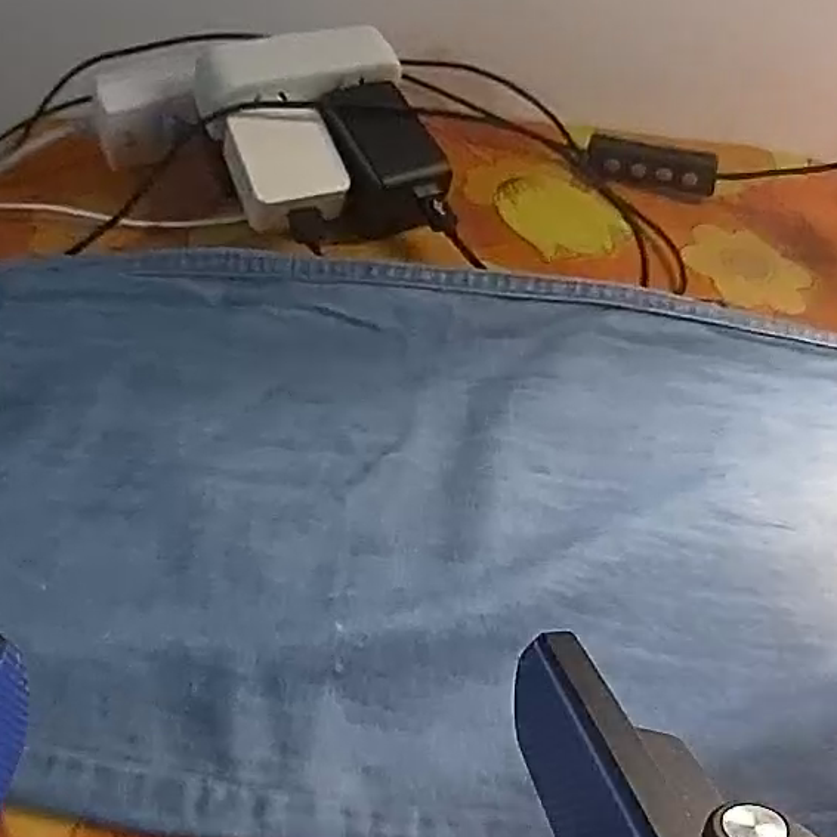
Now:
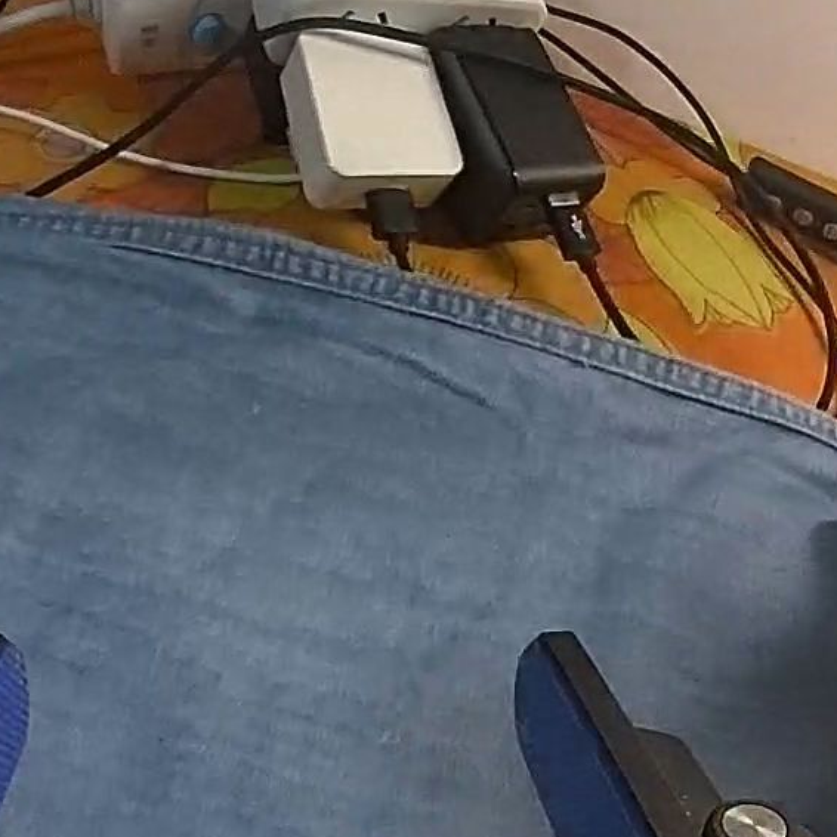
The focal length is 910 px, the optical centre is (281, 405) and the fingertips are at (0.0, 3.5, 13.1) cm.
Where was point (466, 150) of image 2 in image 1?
[351, 171]
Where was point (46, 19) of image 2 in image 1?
[58, 140]
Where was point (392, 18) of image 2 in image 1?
[289, 94]
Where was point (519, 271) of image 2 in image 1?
[410, 249]
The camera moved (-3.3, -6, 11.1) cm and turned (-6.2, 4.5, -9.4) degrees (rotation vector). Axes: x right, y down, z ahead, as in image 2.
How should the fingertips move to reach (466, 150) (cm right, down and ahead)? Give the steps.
Same point in image 1: (351, 171)
Lens distortion: small
Without the rotation = (351, 171) rotated by (6.2, -4.5, 9.4) degrees = (327, 74)
Parallax in x = 327 - 466 = -139 px
Pixels from centre = 327 - 281 = 46 px
Depth = (focal length * move right - pixels from centre * move ahead) / parallax = (910 * (-3.3) - 46 * 11.1) / (-139) = (-3003 - 510.6) / (-139) = -3513.6 / (-139) = 25.3 cm
Right of the camera ≈ 5.4 cm
Down from the camera ≈ -7.4 cm
Offset = (right, down, depth) - fingertips = (5.4, -7.4, 25.3) - (0.0, 3.5, 13.1) = (5.4, -10.9, 12.2) cm
Between the fingers? no
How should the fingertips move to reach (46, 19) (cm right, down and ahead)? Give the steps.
Same point in image 1: (58, 140)
Lens distortion: too large to triangulate
Depth ≈ 28.5 cm
Right of the camera ≈ -8.0 cm
Down from the camera ≈ -13.2 cm
Offset = (right, down, depth) - fingertips = (-8.0, -13.2, 28.5) - (0.0, 3.5, 13.1) = (-8.0, -16.7, 15.4) cm
Between the fingers? no
